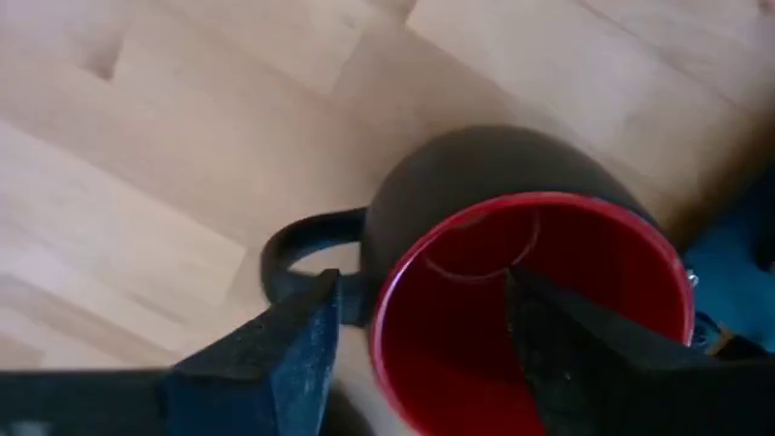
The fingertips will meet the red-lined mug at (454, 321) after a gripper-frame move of 2 cm to the right, 4 cm down and 5 cm forward.
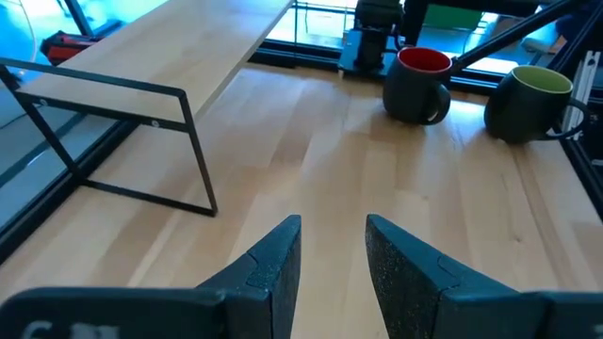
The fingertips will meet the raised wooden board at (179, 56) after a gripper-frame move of 17 cm to the left, 6 cm up and 31 cm forward.
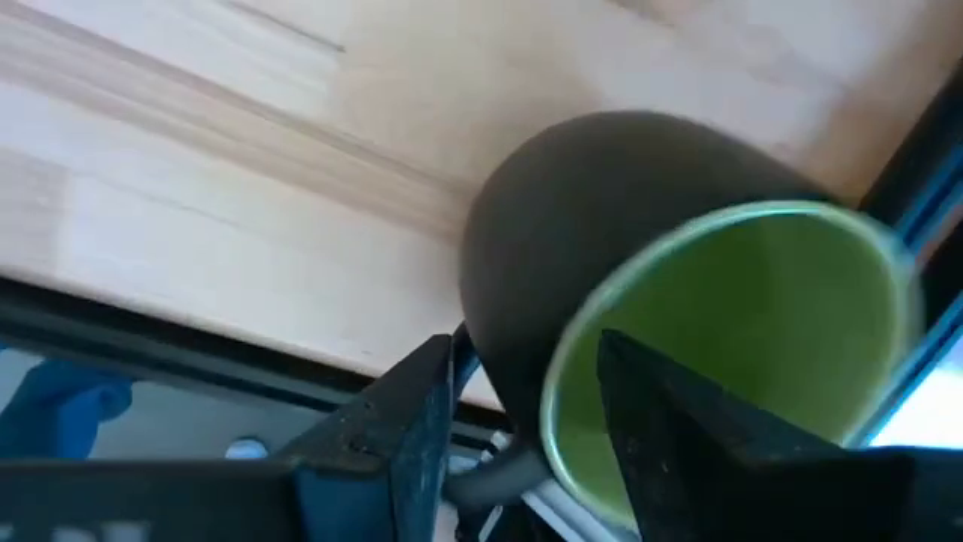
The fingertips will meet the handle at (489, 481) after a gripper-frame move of 1 cm to the left, 4 cm down and 0 cm forward.
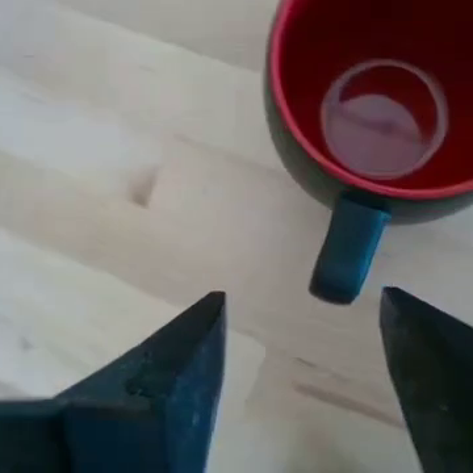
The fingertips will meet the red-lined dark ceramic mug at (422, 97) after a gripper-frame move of 7 cm to the right, 5 cm up and 13 cm forward.
